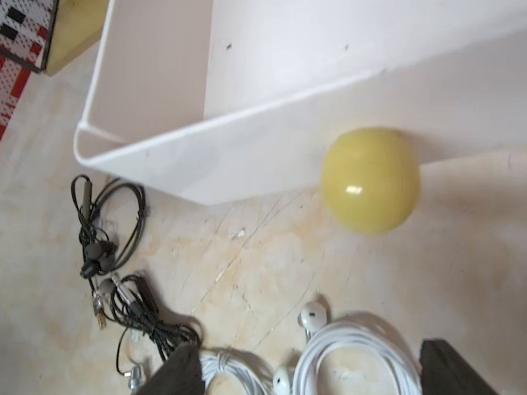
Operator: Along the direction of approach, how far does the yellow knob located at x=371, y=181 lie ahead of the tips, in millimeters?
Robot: Approximately 15 millimeters.
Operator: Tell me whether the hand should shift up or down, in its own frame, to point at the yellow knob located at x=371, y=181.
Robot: Move the gripper up.
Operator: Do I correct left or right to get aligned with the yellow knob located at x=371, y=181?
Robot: It's right for the yellow knob located at x=371, y=181.
